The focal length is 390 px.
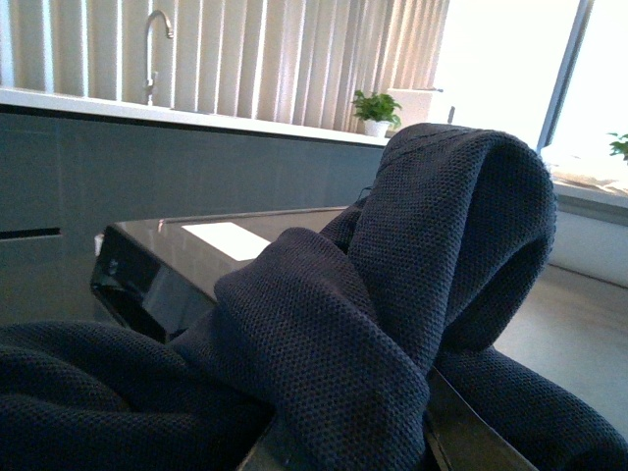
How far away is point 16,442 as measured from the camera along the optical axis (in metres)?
0.07

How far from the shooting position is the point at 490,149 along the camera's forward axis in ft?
0.26

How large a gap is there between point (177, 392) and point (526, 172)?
0.281 ft

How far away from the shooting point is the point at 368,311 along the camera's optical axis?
6.9cm

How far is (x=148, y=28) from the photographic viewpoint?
152.4 centimetres

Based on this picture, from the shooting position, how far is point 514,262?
8.9 cm

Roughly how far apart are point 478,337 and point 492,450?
3.7 cm

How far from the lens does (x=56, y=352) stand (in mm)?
85

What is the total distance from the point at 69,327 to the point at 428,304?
7.8cm

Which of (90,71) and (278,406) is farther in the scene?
(90,71)

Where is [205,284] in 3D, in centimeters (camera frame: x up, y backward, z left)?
(-3.9, -35.0, 9.7)

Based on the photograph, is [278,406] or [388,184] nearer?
[278,406]

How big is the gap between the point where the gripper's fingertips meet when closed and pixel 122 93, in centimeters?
174.8

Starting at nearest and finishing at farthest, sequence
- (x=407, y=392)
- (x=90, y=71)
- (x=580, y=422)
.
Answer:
(x=407, y=392), (x=580, y=422), (x=90, y=71)

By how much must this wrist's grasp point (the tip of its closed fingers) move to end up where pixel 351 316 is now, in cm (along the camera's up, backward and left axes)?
(1.0, 3.7, 0.2)

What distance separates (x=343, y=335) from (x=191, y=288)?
0.31 metres

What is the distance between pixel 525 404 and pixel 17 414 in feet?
0.33

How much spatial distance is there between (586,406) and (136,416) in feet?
0.32

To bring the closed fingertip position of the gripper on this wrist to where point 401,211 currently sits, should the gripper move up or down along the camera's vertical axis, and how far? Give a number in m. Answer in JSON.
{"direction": "up", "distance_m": 0.028}

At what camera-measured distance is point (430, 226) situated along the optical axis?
7.2 cm

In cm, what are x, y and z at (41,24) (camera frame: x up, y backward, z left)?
(72.3, -129.5, 91.1)

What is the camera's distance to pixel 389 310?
69 millimetres

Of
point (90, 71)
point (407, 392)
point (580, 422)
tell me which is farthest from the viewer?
point (90, 71)

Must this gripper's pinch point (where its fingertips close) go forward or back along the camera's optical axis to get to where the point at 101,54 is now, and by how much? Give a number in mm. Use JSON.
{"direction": "forward", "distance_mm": 1378}

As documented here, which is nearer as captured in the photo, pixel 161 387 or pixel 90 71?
pixel 161 387

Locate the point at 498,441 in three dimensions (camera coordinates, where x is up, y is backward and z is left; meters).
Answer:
(-0.032, -0.062, -0.030)

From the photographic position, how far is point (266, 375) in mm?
63
